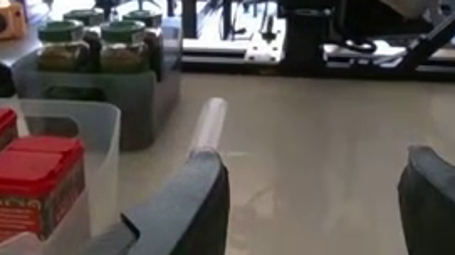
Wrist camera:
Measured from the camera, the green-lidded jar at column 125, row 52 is 55 cm away.
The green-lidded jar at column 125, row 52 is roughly 4 cm across.
